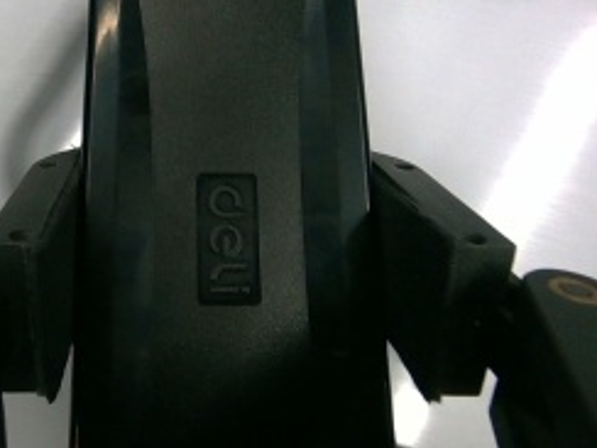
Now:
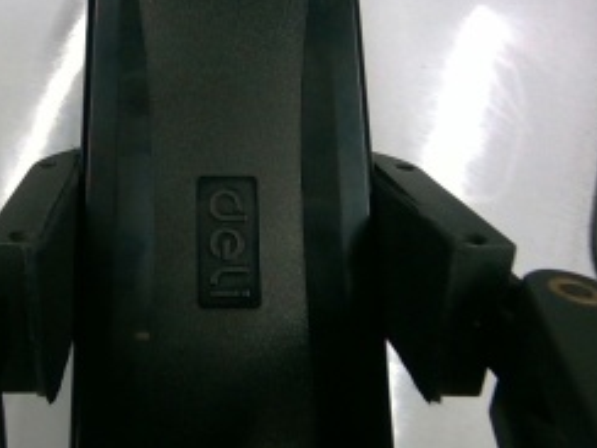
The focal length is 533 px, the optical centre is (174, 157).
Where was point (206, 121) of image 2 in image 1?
moved
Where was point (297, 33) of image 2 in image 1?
moved
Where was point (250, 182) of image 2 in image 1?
moved
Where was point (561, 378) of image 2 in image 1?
on the gripper
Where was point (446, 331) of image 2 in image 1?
on the gripper
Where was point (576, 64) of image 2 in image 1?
out of view
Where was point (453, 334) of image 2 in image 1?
on the gripper
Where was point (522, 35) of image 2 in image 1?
out of view
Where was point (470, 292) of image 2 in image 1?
on the gripper
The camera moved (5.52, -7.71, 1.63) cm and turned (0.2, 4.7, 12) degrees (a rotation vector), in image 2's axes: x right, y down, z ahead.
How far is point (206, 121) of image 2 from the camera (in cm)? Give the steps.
Same point in image 1: it moved, so can't triangulate
Depth by eye: about 8.3 cm
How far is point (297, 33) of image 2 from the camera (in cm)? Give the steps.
Same point in image 1: it moved, so can't triangulate
Depth by eye: about 8.5 cm
